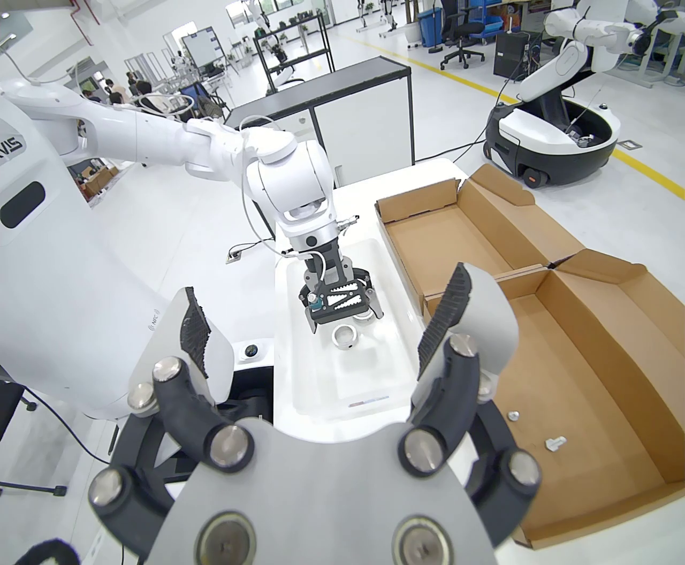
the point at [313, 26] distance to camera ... 427 centimeters
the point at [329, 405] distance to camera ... 42 centimeters
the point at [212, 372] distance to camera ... 49 centimeters
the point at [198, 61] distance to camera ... 406 centimeters
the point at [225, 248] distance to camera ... 204 centimeters
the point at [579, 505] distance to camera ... 26 centimeters
